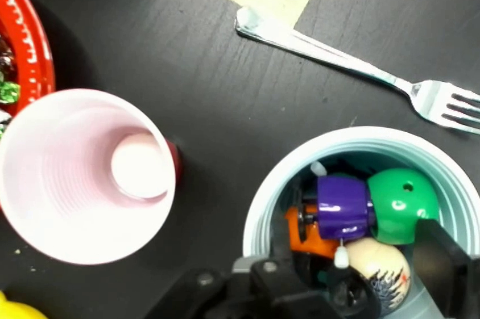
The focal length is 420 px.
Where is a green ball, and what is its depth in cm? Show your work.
Position in the image: (402, 198)
Opposite edges: (399, 168), (410, 243)
Apparent size = √((410 − 399)² + (243 − 168)²) = 76 px
Physical size ≈ 3.2 cm
Depth = focal length × physical size ÷ apparent size = 420 × 3.2 ÷ 76 = 17.7 cm
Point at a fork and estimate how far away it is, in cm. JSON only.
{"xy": [345, 60], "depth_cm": 27.2}
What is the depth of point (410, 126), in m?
0.278
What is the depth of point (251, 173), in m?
0.283
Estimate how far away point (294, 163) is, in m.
0.165
